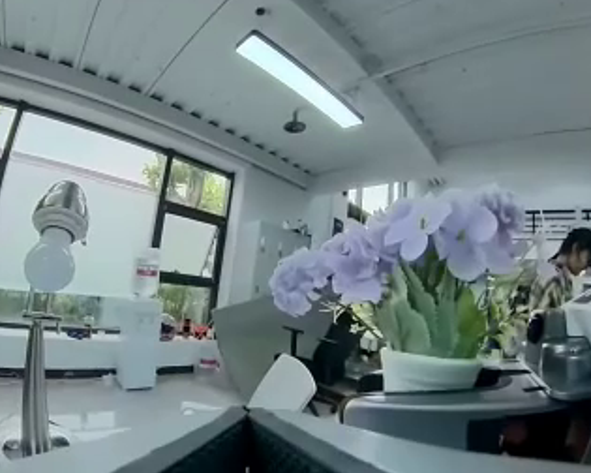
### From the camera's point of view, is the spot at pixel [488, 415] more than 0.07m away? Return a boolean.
True

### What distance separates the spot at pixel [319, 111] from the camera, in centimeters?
It's about 281.3cm away.

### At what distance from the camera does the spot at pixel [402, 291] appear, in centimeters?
Looks like 14.8cm.

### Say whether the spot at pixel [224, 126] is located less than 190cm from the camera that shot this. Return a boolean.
False

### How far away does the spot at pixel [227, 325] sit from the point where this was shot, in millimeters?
About 2460mm.

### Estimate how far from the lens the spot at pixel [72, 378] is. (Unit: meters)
Estimated at 1.874m.

